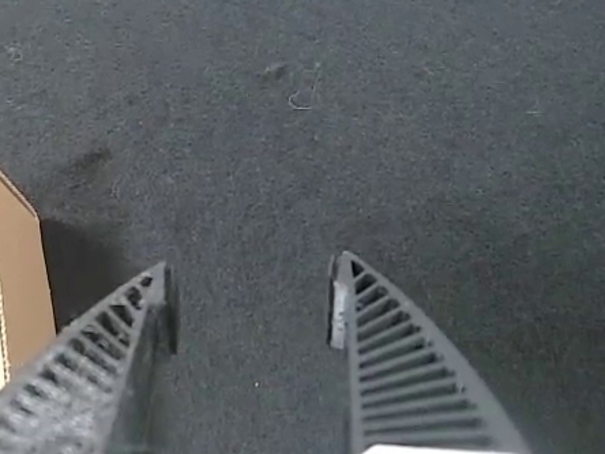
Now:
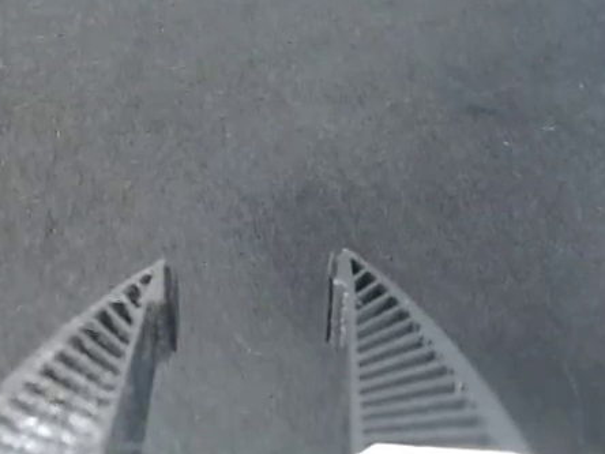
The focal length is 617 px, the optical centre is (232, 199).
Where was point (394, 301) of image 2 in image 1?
on the gripper
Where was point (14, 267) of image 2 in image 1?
[304, 321]
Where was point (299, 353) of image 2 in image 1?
out of view
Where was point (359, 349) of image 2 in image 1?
on the gripper
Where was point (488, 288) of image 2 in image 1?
out of view
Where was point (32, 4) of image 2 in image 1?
[351, 88]
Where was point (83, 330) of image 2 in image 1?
on the gripper
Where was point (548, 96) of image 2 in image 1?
out of view
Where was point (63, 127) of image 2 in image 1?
[365, 205]
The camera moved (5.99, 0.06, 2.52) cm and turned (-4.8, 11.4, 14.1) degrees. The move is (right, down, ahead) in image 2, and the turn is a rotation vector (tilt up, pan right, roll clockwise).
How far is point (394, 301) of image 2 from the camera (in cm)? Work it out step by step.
In image 1: it moves with the camera, so can't triangulate
Depth by eye ~ 11.5 cm
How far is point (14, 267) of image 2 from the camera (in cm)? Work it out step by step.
In image 1: (304, 321)
Lens distortion: small
Corrected for the turn = (304, 321) rotated by (4.8, -11.4, -14.1) degrees = (203, 262)
Disparity in x = 203 - 14 = 189 px
Pixels from centre = 203 - 232 = -29 px
Depth = (focal length * move right - pixels from centre * move ahead) / disparity = (617 * 5.99 - (-29) * 2.52) / 189 = (3695.83 - (-73.08)) / 189 = 3768.91 / 189 = 19.9 cm
